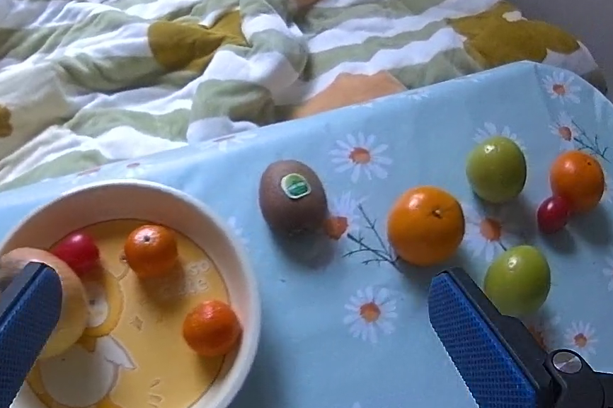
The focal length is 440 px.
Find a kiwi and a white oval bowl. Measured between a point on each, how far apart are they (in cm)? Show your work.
Kiwi: at (291, 193), depth ≈ 31.0 cm
White oval bowl: at (122, 199), depth ≈ 32.2 cm
Difference across the image ≈ 12.7 cm
Depth difference = 32.2 - 31.0 = 1.2 cm
Distance = √(difference across the image² + depth difference²) = √(12.7² + 1.2²) = 12.8 cm
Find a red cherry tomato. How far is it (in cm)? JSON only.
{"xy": [79, 251], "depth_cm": 28.9}
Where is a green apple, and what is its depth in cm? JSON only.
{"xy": [516, 283], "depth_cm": 24.2}
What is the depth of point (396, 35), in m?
0.787
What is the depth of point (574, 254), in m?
0.293
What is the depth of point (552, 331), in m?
0.253
